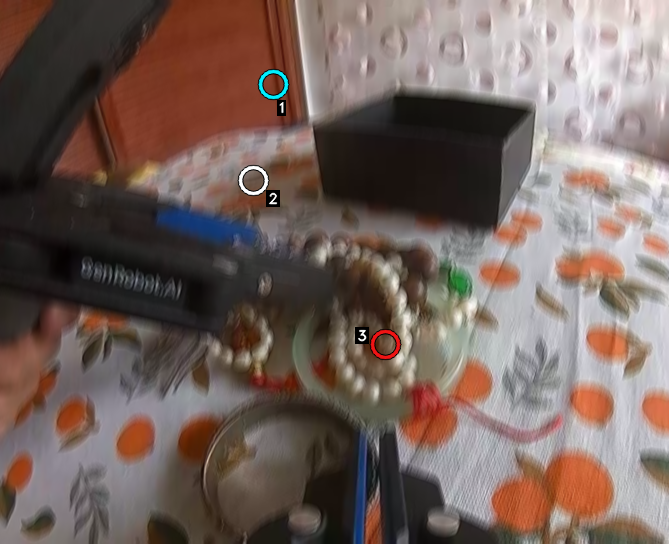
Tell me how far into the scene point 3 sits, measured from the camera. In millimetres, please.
Looking through the camera, point 3 is about 151mm away.
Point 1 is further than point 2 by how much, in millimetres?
Relative to point 2, point 1 is further back by 949mm.
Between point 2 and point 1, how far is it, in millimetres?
Straight-line distance, point 1 to point 2: 1125mm.
